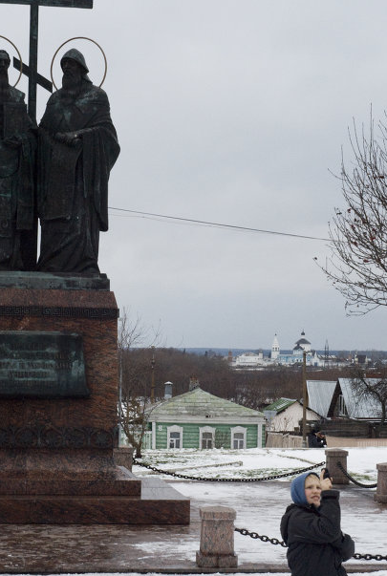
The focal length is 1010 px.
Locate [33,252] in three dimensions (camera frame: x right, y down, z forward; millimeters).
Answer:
(-1903, -421, 12089)

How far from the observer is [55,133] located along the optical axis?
11.9 metres

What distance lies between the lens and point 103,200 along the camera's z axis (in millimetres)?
11923

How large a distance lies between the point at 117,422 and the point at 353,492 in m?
5.73

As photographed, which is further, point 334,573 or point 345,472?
point 345,472

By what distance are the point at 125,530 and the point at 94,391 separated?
1674 millimetres

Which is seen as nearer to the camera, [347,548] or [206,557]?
[347,548]

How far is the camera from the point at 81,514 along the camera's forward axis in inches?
401

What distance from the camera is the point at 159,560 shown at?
27.4ft

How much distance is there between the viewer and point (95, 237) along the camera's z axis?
11941mm

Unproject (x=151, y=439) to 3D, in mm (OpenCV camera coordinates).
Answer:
(-1837, 6639, 44011)

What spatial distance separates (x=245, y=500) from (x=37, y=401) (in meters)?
4.28

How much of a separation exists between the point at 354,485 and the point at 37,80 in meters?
8.49

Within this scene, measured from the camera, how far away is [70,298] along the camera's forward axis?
11.2 m

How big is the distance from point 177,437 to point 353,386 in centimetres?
1749

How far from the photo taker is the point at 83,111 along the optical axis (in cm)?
1195

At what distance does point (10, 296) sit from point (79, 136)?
6.83 feet

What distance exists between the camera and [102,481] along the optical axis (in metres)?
10.5

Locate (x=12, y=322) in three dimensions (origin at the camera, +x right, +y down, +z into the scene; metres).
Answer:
(-1.96, 0.37, 11.01)

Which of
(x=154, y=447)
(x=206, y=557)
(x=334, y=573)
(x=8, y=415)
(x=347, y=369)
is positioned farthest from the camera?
(x=347, y=369)

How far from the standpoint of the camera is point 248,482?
17.1m

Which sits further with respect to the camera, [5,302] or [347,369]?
[347,369]

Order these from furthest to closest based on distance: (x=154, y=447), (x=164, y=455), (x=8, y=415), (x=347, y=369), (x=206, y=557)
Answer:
(x=347, y=369)
(x=154, y=447)
(x=164, y=455)
(x=8, y=415)
(x=206, y=557)
